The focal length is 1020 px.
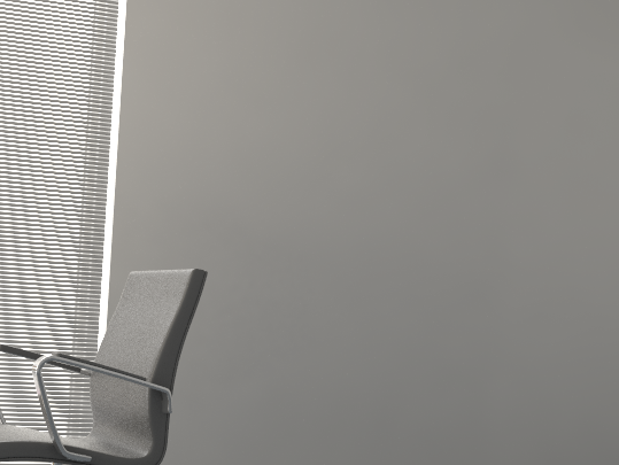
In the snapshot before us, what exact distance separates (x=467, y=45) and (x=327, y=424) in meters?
2.03

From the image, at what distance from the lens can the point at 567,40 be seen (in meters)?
5.40

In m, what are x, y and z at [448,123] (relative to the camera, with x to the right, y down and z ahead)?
(0.70, -0.54, 5.14)

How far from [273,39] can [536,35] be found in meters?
1.43

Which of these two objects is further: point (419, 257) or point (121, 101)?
point (419, 257)

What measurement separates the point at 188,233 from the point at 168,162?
34 cm

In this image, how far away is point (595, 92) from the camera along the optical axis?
17.8 ft

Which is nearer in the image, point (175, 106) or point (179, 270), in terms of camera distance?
point (179, 270)

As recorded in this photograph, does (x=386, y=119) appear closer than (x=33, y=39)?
No

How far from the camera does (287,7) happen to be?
491 centimetres

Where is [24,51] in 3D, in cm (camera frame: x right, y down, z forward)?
(-126, -80, 456)

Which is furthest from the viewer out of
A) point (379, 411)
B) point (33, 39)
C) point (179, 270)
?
point (379, 411)

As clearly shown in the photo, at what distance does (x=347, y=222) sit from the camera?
4930mm

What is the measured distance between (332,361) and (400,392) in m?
0.39

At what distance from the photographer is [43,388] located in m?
2.67

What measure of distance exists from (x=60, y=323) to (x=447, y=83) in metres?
2.23

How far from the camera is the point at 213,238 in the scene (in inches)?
185

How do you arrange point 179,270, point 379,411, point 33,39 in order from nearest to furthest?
1. point 179,270
2. point 33,39
3. point 379,411

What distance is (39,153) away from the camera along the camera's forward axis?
4.55 m

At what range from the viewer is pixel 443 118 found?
5.14 meters

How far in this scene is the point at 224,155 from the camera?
476 centimetres

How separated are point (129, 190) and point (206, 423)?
3.66 feet

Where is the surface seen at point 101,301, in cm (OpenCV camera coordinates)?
(-95, 32, 466)
